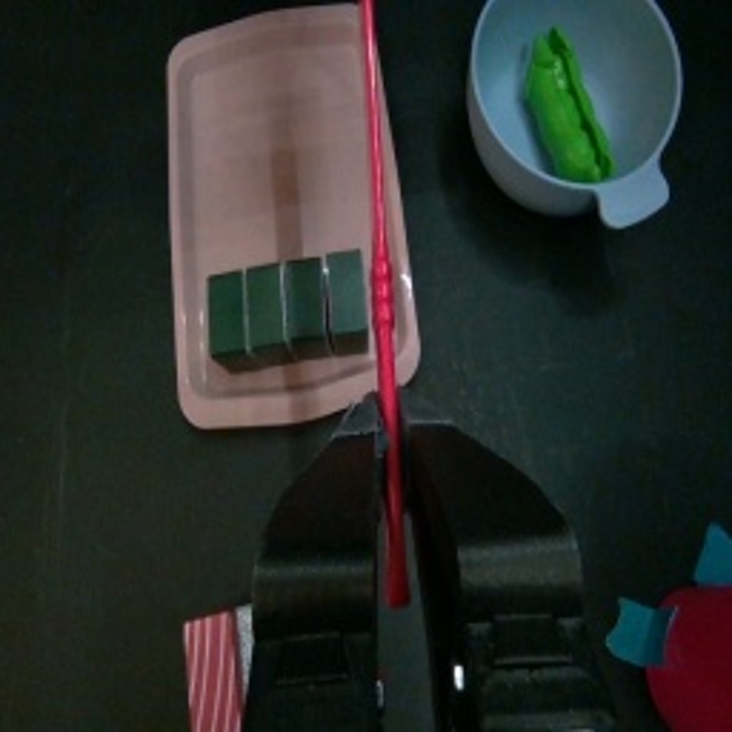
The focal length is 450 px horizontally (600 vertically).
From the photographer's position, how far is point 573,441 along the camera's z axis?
0.919ft

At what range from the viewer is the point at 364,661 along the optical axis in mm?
68

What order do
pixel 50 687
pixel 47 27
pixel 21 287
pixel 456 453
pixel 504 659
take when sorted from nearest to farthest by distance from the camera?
pixel 504 659 < pixel 456 453 < pixel 50 687 < pixel 21 287 < pixel 47 27

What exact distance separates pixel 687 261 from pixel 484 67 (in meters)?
0.170

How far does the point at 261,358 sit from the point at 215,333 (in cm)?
3.0

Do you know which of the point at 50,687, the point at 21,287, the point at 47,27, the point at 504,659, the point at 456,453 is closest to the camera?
the point at 504,659

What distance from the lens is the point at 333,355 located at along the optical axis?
290mm

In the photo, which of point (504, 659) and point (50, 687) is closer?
point (504, 659)

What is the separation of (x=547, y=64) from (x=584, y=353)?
14.8 cm

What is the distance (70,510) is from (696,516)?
386mm

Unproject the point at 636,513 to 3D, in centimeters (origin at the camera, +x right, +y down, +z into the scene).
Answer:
(16.2, 6.8, 27.0)

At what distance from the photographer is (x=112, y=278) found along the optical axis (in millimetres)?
313

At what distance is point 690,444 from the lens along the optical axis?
0.278 metres

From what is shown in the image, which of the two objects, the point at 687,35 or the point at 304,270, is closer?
the point at 304,270

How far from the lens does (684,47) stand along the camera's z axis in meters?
0.342

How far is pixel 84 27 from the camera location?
36.1cm

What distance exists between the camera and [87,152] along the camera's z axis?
33.6 centimetres

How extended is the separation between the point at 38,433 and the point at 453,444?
30.1 cm

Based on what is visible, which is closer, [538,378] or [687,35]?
[538,378]

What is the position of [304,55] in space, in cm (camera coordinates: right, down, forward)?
(-4.9, -17.9, 34.6)

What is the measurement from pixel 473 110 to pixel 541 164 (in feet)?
0.213

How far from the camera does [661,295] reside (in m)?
0.299

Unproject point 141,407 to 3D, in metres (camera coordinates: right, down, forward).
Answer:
(-0.148, 0.021, 0.293)
